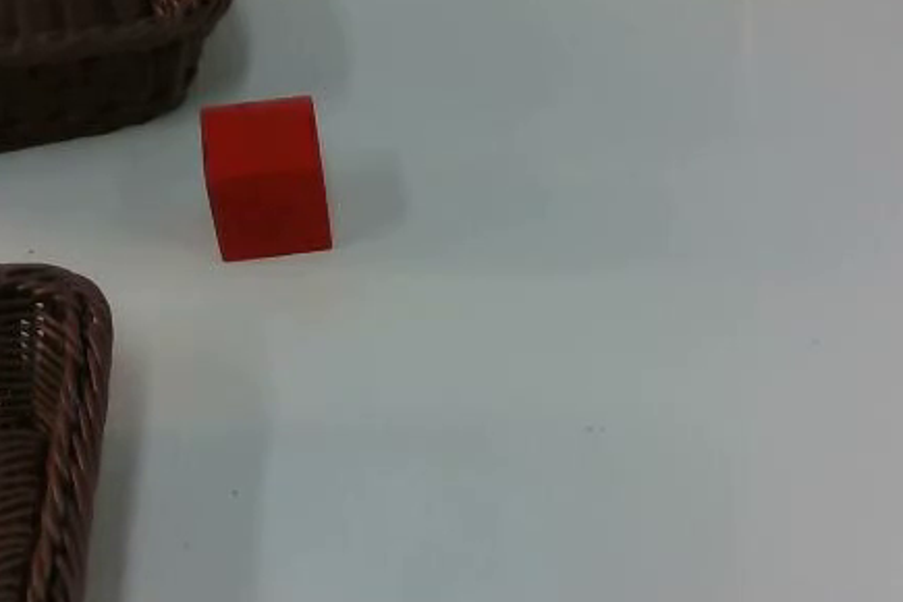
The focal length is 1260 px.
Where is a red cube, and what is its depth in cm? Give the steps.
Position in the image: (260, 146)
Edges: (255, 101), (274, 256)
Apparent span = sqrt((274 - 255)^2 + (256 - 101)^2) = 156 px
Actual span ≈ 6.7 cm
Distance = focal length * actual span / apparent span = 1260 * 6.7 / 156 = 54.1 cm
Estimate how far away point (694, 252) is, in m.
0.546
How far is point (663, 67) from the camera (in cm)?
63.2
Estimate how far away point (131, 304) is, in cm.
54.4
